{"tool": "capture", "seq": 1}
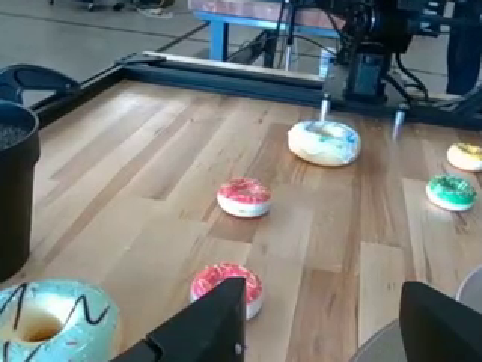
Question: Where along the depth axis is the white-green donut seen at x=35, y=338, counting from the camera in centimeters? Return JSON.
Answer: {"estimate_cm": 27.7}

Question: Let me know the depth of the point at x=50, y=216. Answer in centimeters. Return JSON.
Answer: {"estimate_cm": 42.1}

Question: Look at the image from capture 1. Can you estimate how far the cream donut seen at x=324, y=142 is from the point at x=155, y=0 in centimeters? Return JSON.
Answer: {"estimate_cm": 476.1}

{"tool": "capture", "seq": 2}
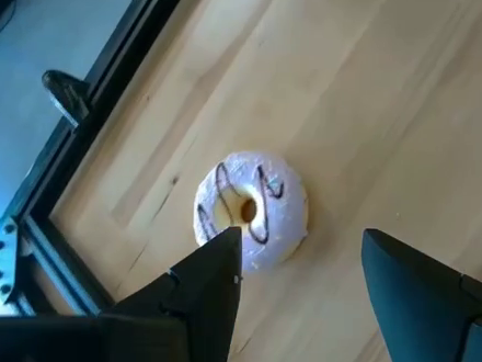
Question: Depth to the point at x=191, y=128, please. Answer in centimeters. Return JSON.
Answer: {"estimate_cm": 31.5}

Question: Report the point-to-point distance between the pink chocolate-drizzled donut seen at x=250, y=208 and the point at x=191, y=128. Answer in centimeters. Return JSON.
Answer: {"estimate_cm": 10.3}

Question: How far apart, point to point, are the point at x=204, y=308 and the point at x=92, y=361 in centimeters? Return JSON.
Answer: {"estimate_cm": 3.1}

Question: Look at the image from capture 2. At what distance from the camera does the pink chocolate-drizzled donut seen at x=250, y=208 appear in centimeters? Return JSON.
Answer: {"estimate_cm": 25.3}

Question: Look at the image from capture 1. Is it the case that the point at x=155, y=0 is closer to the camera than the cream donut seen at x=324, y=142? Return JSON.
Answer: {"estimate": false}

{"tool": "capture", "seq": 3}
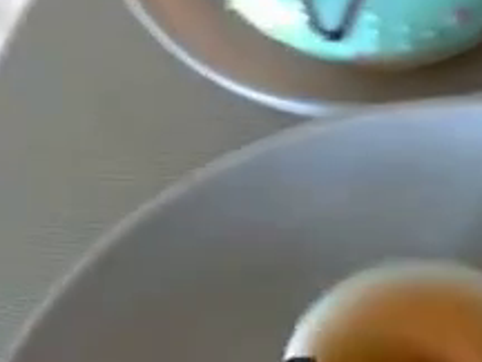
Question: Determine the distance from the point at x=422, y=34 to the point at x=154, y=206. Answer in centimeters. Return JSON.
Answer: {"estimate_cm": 6.2}

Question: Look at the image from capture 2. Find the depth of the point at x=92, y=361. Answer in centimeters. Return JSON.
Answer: {"estimate_cm": 3.7}

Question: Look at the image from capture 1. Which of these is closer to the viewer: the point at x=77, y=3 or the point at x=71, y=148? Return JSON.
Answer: {"estimate": "point at x=71, y=148"}

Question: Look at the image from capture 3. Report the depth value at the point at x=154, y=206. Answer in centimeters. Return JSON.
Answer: {"estimate_cm": 14.6}

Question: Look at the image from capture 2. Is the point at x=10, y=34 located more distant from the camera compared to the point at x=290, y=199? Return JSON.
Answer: {"estimate": true}

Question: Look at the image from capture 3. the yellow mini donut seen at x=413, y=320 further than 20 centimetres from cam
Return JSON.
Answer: {"estimate": false}

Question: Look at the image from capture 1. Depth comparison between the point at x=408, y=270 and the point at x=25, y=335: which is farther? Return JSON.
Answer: {"estimate": "point at x=408, y=270"}

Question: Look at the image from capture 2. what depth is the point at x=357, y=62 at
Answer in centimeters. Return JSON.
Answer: {"estimate_cm": 25.2}

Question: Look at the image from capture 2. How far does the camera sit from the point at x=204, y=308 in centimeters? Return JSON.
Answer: {"estimate_cm": 6.6}

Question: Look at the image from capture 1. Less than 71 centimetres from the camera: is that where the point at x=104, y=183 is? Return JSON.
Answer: {"estimate": true}

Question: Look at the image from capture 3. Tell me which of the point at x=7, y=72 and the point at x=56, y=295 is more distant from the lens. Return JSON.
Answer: {"estimate": "point at x=7, y=72"}

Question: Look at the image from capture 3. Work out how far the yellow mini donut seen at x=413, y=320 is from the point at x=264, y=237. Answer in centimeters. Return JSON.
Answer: {"estimate_cm": 4.7}

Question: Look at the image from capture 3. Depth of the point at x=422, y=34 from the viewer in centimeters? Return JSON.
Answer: {"estimate_cm": 14.0}

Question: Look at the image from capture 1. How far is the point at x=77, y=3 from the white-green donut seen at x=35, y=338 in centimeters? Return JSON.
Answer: {"estimate_cm": 545.3}

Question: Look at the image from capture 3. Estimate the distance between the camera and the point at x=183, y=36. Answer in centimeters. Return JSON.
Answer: {"estimate_cm": 18.2}

